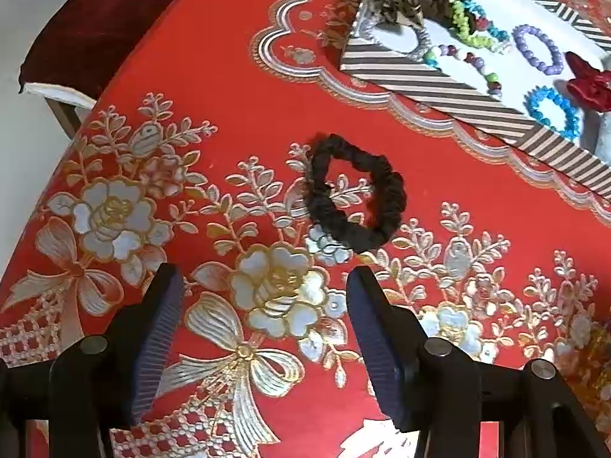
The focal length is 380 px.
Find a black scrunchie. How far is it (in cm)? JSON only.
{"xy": [361, 239], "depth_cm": 19.5}
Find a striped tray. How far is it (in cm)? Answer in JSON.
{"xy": [401, 73], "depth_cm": 23.2}
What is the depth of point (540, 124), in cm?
20.7
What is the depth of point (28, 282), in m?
0.18
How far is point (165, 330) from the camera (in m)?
0.10
